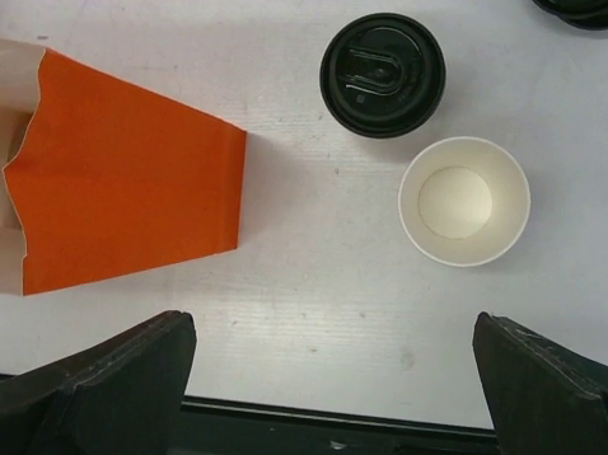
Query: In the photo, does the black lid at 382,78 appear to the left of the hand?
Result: No.
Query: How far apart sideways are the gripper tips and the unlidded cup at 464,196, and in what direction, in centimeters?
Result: 11.4 right
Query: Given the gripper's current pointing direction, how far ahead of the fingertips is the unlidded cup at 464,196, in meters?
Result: 0.209
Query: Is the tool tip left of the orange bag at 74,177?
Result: No.
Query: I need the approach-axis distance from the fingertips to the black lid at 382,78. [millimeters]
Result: 218
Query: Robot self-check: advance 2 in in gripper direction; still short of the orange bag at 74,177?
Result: Yes.
